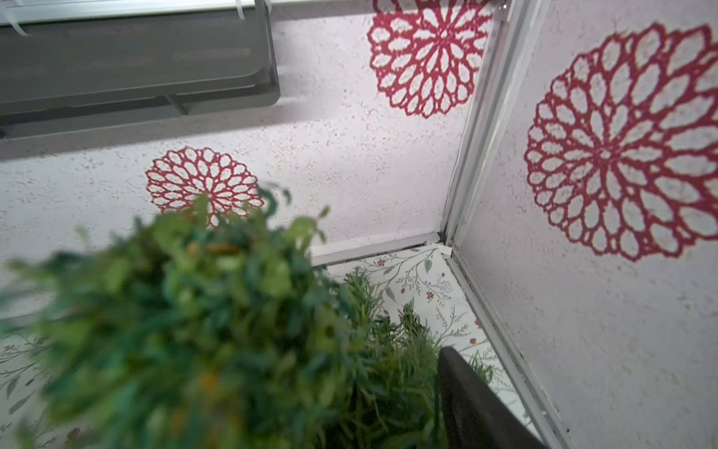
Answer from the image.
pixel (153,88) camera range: 223 mm
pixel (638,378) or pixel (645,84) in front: Pixel (645,84)
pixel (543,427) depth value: 346 mm
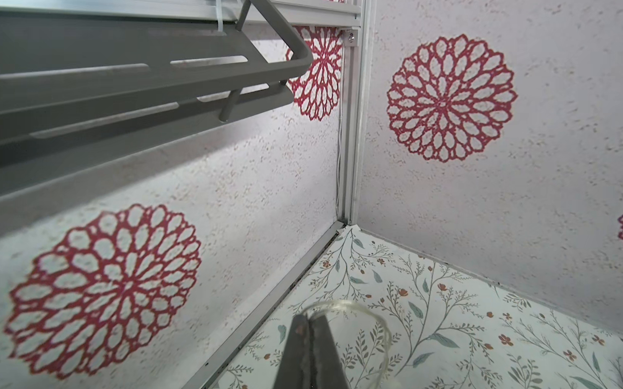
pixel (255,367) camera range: 368 mm
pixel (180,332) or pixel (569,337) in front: Pixel (180,332)
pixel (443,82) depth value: 444 mm
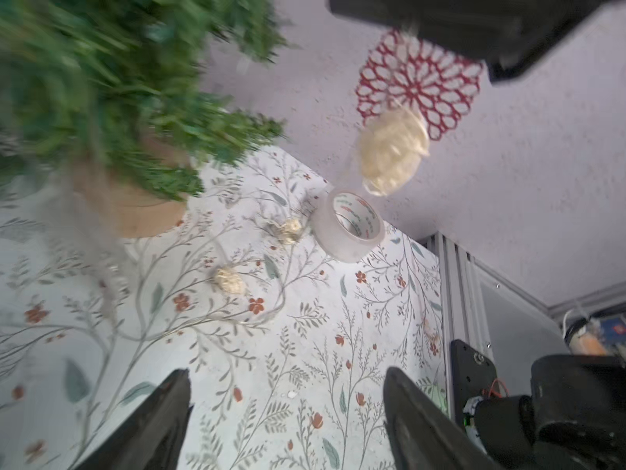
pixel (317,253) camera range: 361 mm
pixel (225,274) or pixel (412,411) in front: Pixel (412,411)
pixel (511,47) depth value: 106 mm
